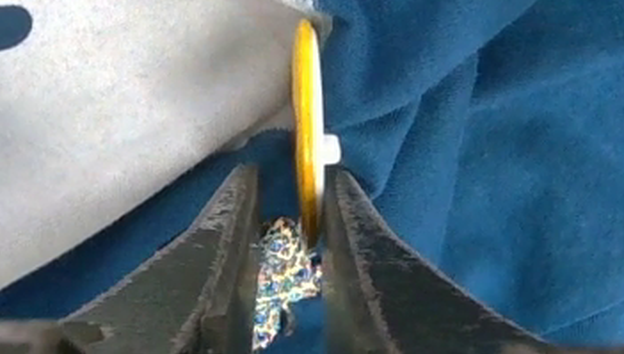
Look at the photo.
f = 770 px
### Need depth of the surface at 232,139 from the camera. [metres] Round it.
roughly 0.16 m

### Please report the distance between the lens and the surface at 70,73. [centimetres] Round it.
roughly 14 cm

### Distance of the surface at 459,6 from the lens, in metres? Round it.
roughly 0.15 m

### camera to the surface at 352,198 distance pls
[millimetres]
roughly 125 mm

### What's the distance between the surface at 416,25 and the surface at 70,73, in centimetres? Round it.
roughly 7 cm

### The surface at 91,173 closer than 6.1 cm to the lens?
nope

